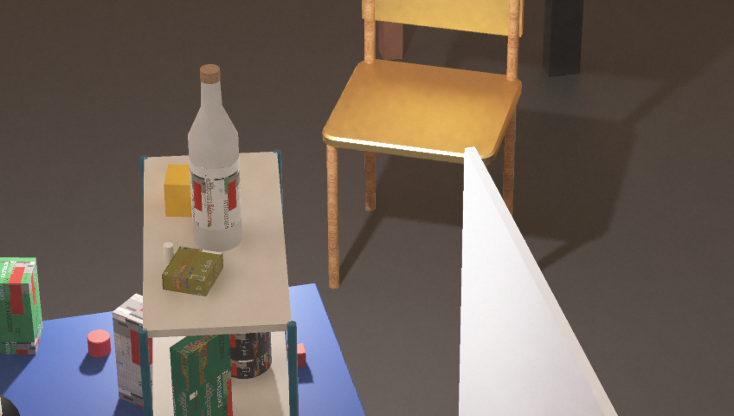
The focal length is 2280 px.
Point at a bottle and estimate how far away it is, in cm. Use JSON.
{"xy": [214, 170], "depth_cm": 343.5}
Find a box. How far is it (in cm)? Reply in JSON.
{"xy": [192, 271], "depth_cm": 342.0}
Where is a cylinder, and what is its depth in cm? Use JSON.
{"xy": [99, 343], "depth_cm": 419.2}
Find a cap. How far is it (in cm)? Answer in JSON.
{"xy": [168, 251], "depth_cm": 347.9}
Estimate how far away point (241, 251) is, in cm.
351.5
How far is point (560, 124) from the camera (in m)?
6.601
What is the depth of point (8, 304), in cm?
415.8
